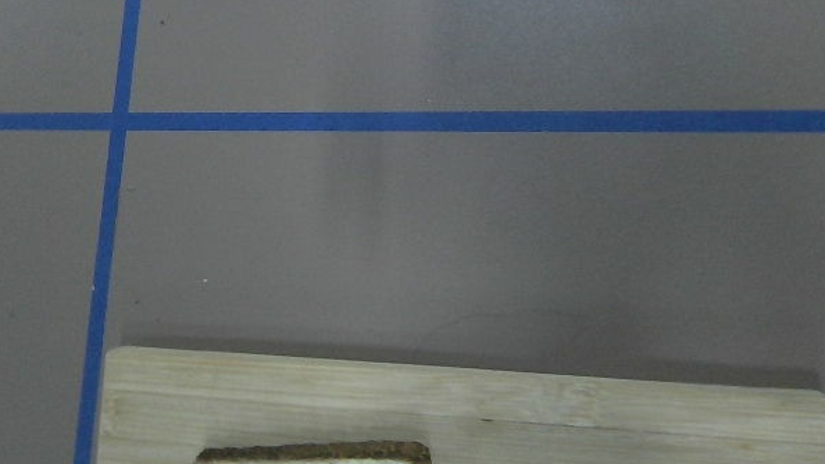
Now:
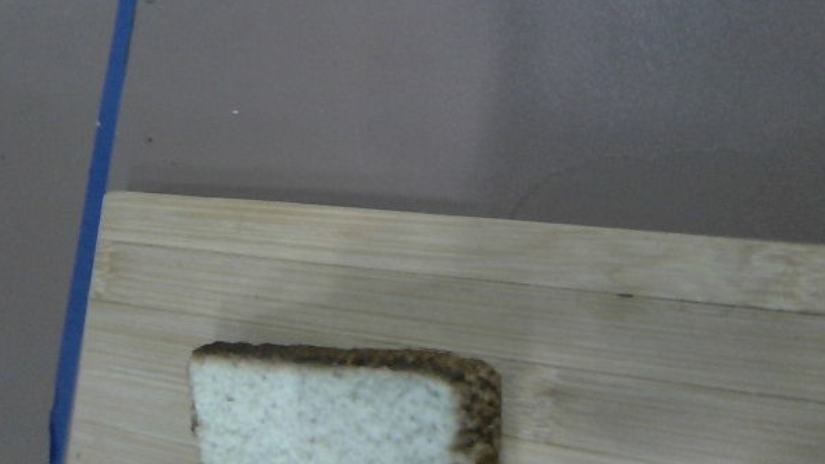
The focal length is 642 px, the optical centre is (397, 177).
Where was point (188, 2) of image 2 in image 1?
[162, 192]
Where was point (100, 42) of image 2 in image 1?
[91, 222]
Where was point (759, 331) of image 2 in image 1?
[570, 441]
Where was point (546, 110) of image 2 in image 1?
[433, 281]
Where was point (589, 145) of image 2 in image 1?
[464, 306]
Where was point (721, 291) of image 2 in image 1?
[547, 415]
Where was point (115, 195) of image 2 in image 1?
[116, 352]
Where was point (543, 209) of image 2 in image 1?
[435, 353]
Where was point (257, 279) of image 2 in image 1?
[232, 417]
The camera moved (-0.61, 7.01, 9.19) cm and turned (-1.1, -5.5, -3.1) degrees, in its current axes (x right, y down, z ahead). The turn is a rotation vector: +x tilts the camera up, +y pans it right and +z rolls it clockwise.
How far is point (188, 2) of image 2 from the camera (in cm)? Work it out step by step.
In image 1: (162, 192)
Lens distortion: small
With the camera's turn undone = (162, 192) rotated by (1.1, 5.5, 3.1) degrees = (230, 169)
Parallax in y = 169 - 2 = 167 px
Pixels from centre = 169 - 177 = -8 px
Depth = (focal length * move down - pixels from centre * move ahead) / parallax = (642 * 7.01 - (-8) * 9.19) / 167 = (4500.42 - (-73.52)) / 167 = 4573.94 / 167 = 27.4 cm
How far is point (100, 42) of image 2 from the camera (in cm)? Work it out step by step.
In image 1: (91, 222)
Lens distortion: small
With the camera's turn undone = (91, 222) rotated by (1.1, 5.5, 3.1) degrees = (162, 194)
Parallax in y = 194 - 42 = 152 px
Pixels from centre = 194 - 177 = 17 px
Depth = (focal length * move down - pixels from centre * move ahead) / parallax = (642 * 7.01 - 17 * 9.19) / 152 = (4500.42 - 156.23) / 152 = 4344.19 / 152 = 28.6 cm
